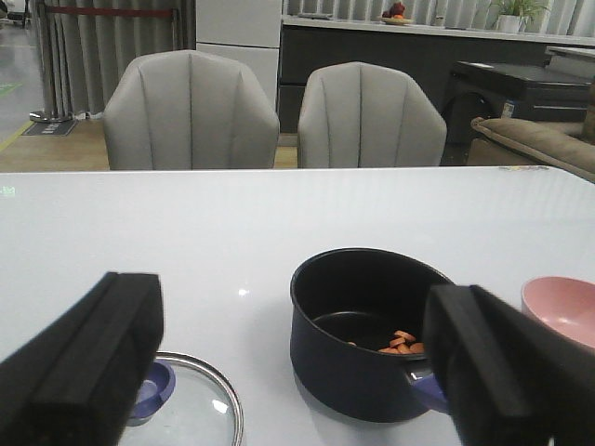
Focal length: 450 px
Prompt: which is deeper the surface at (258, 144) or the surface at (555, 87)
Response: the surface at (555, 87)

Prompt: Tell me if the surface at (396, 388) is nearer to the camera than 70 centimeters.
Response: yes

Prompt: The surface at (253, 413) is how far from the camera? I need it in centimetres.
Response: 40.6 centimeters

